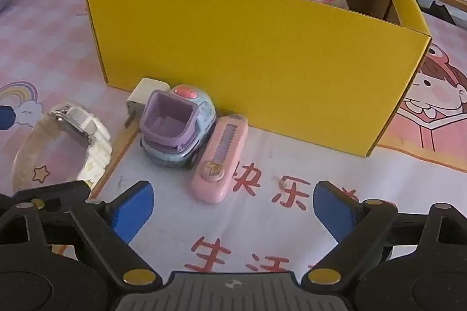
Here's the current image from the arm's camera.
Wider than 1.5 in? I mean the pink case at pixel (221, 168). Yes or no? No.
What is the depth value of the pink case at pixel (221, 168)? 20.4 cm.
